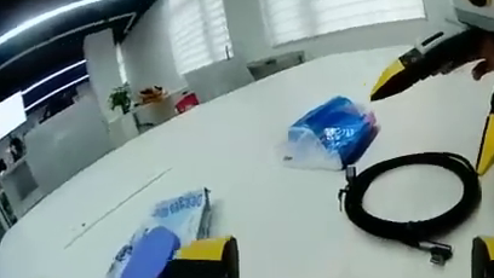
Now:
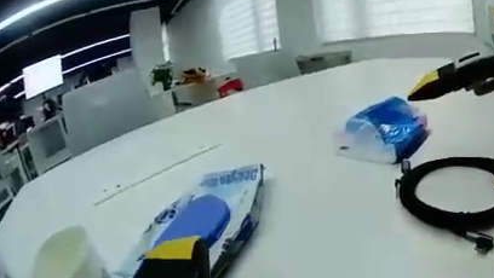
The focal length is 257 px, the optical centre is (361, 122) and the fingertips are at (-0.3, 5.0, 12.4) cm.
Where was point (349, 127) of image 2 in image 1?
[291, 136]
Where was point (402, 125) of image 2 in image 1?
[347, 126]
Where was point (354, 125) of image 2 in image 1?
[295, 133]
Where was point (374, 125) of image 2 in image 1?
[314, 131]
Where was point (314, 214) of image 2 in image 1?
[259, 236]
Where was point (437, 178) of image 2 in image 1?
[386, 181]
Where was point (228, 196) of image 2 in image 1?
[177, 225]
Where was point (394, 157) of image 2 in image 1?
[339, 163]
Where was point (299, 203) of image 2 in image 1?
[245, 226]
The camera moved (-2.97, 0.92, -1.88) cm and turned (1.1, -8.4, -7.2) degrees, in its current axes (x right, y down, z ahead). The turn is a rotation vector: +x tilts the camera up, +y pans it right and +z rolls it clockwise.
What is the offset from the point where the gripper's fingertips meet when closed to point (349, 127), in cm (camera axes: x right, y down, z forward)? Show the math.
Match in image 1: (291, 136)
Lens distortion: too large to triangulate
Estimated depth ≈ 34.3 cm
Right of the camera = (x - centre x) * depth / focal length = (349 - 361) * 34.3 / 257 = -1.6 cm
Down from the camera = (y - centre y) * depth / focal length = (127 - 122) * 34.3 / 257 = 0.7 cm
From the fingertips = (right, down, depth) - fingertips = (-1.6, 0.7, 34.3) - (-0.3, 5.0, 12.4) = (-1.3, -4.3, 21.9) cm
Between the fingers? no
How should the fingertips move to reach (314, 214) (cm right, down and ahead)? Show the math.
Match in image 1: (259, 236)
Lens distortion: too large to triangulate
Estimated depth ≈ 23.5 cm
Right of the camera ≈ -4.5 cm
Down from the camera ≈ 8.9 cm
From the fingertips = (right, down, depth) - fingertips = (-4.5, 8.9, 23.5) - (-0.3, 5.0, 12.4) = (-4.2, 3.9, 11.1) cm
Between the fingers? no
